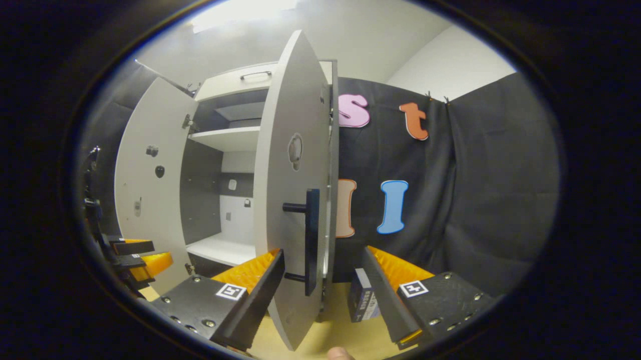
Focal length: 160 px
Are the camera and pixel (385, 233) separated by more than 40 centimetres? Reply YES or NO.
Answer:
YES
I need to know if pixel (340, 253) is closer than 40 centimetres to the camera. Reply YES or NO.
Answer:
NO
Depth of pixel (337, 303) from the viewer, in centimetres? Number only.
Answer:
63.2
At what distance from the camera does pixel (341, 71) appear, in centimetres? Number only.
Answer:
136.4
